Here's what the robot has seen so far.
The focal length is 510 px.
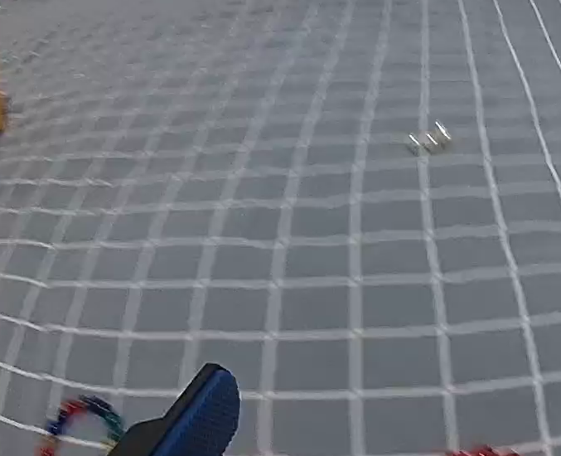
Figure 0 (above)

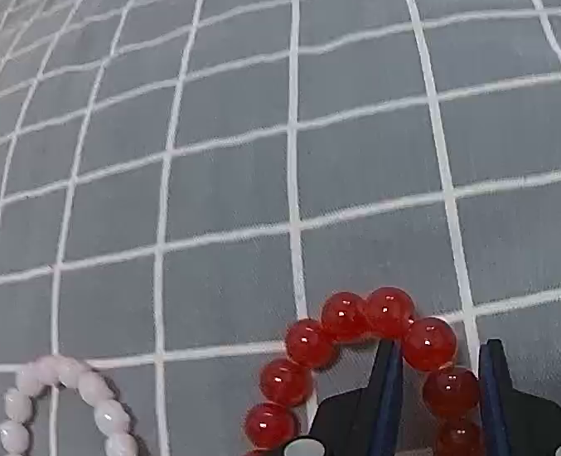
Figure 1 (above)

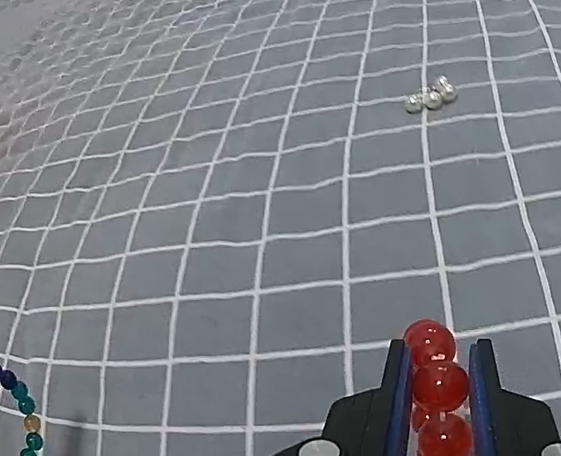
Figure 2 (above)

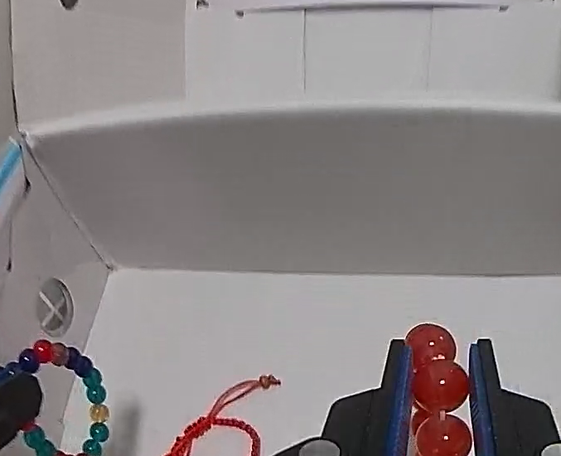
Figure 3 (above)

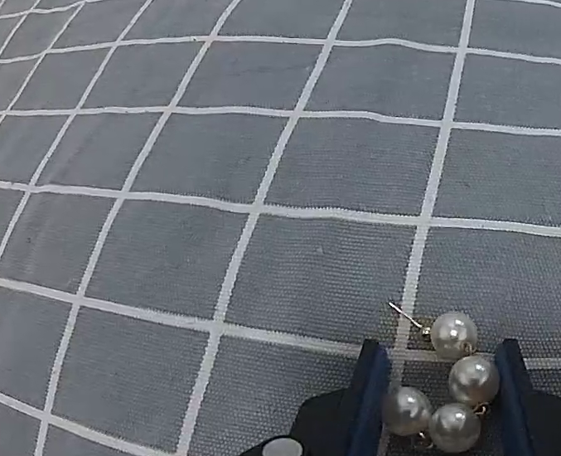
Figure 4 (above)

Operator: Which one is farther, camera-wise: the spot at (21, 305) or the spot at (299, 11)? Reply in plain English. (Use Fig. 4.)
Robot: In terms of distance to the camera, between the spot at (21, 305) and the spot at (299, 11) the larger belongs to the spot at (299, 11).
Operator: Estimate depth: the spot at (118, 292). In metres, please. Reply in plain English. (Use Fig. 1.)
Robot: Along the camera's viewing axis, the spot at (118, 292) is 0.178 m out.
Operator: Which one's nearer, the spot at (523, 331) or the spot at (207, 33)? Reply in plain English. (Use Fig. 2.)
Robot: When the spot at (523, 331) and the spot at (207, 33) are compared by distance to the camera, the closer is the spot at (523, 331).
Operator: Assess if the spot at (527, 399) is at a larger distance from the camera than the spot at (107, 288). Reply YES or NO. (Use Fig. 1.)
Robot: NO.
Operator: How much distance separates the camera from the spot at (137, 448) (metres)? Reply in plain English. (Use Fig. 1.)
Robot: The distance from the camera to the spot at (137, 448) is 0.148 m.
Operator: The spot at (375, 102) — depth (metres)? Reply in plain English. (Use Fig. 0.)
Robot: Along the camera's viewing axis, the spot at (375, 102) is 0.460 m out.
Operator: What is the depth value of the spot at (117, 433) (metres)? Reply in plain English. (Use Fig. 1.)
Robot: In camera coordinates, the spot at (117, 433) has a depth of 0.148 m.
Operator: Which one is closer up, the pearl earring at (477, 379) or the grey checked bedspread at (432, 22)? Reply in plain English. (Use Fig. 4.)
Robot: The pearl earring at (477, 379) and the grey checked bedspread at (432, 22) differ in depth, and the closer of them is the pearl earring.
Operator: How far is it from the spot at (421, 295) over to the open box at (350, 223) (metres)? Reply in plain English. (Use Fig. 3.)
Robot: Measured in 3D, the distance from the spot at (421, 295) to the open box at (350, 223) is 0.061 m.
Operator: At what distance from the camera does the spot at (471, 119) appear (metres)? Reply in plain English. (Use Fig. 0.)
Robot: The spot at (471, 119) sits 0.415 m from the camera.
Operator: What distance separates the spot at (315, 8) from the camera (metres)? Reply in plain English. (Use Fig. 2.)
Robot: From the lens, the spot at (315, 8) is about 0.486 m away.
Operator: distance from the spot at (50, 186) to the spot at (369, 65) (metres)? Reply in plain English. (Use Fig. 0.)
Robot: The estimated distance from the spot at (369, 65) to the spot at (50, 186) is 0.347 m.
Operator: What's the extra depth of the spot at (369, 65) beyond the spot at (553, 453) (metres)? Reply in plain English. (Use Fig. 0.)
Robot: Seen from the camera, the spot at (369, 65) lies further off than the spot at (553, 453) by about 0.300 m.
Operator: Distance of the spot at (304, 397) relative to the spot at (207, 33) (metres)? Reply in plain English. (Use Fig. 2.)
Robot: Taking depth into account, the spot at (207, 33) and the spot at (304, 397) are 0.417 m apart.
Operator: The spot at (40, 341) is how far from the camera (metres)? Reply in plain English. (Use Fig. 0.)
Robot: The spot at (40, 341) is at a depth of 0.338 m.
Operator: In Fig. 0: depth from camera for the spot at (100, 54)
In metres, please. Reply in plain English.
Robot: Along the camera's viewing axis, the spot at (100, 54) is 0.680 m out.
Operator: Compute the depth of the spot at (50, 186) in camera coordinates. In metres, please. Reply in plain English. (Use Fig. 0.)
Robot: The distance from the camera to the spot at (50, 186) is 0.459 m.
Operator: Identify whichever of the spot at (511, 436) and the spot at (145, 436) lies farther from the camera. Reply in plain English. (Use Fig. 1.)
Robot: Checking the spot at (511, 436) against the spot at (145, 436), the farther from the camera turns out to be the spot at (145, 436).
